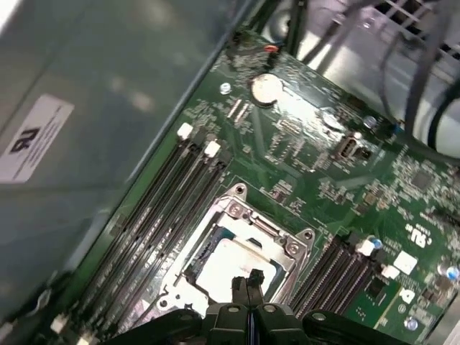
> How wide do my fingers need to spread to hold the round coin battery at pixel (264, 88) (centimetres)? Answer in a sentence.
A gripper closing on the round coin battery at pixel (264, 88) needs an opening of about 2.2 centimetres.
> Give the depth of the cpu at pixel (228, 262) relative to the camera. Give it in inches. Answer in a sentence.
The z-distance from the camera to the cpu at pixel (228, 262) is 7.4 inches.
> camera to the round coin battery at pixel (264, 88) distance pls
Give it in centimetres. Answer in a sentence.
The round coin battery at pixel (264, 88) has a depth from the camera of 19.1 centimetres.
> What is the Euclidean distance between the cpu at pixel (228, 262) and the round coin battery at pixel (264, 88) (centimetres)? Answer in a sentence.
The real-world distance between the cpu at pixel (228, 262) and the round coin battery at pixel (264, 88) is approximately 11.8 centimetres.
